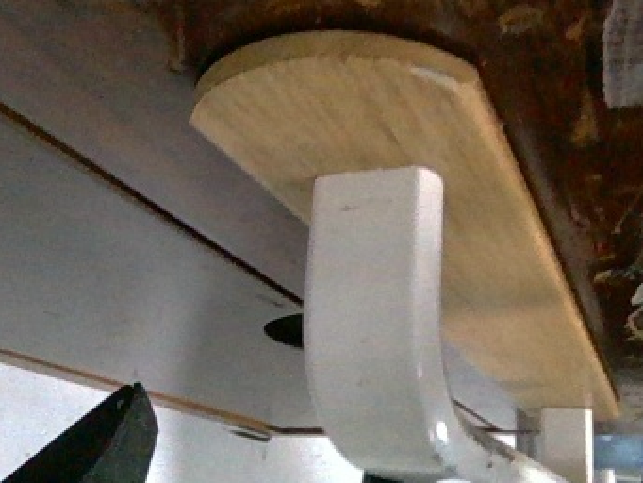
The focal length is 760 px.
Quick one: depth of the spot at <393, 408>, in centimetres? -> Around 7.4 cm.
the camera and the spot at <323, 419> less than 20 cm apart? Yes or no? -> Yes
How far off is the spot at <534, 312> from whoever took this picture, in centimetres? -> Approximately 11.8 cm.
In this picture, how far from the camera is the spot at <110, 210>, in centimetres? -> Depth: 10.4 cm.
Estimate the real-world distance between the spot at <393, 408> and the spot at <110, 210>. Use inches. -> It's about 2.0 in.
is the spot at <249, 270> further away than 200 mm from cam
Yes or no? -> No
